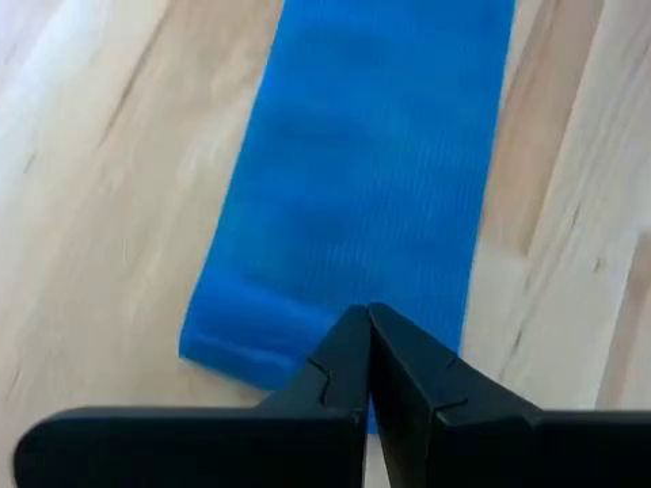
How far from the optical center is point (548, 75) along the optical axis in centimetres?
19.7

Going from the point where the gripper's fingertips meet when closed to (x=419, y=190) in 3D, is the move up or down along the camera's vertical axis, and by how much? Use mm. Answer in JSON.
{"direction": "up", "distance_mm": 42}

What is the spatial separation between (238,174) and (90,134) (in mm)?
60

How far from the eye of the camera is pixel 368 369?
0.238 ft

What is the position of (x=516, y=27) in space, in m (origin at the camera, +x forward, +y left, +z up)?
(0.200, -0.087, 0.099)

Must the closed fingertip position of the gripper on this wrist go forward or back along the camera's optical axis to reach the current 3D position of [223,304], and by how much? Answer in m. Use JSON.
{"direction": "forward", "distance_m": 0.053}

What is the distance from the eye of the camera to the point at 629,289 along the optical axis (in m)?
0.182

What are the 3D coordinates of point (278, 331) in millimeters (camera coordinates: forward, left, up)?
(162, 17, -32)

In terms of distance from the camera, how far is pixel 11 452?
15.1 cm

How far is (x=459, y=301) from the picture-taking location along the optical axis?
174 millimetres

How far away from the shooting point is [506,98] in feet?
0.632

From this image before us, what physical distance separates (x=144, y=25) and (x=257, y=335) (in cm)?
13.8

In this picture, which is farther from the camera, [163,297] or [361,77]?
[361,77]

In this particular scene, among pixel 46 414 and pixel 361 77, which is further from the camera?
pixel 361 77

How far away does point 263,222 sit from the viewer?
0.568 feet

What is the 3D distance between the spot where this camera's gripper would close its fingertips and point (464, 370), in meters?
0.041

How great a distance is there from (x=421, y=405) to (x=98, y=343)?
137 millimetres

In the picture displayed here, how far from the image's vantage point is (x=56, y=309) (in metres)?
0.161

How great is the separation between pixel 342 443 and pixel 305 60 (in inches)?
7.09

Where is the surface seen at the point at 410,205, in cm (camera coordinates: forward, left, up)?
(17.9, -3.5, 1.6)

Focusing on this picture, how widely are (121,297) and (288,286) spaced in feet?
0.204

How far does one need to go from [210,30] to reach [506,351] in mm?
180

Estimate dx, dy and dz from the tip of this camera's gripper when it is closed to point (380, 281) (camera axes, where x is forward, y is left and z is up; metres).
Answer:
(0.063, -0.010, 0.005)

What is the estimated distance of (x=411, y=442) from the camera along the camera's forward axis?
7.0 centimetres
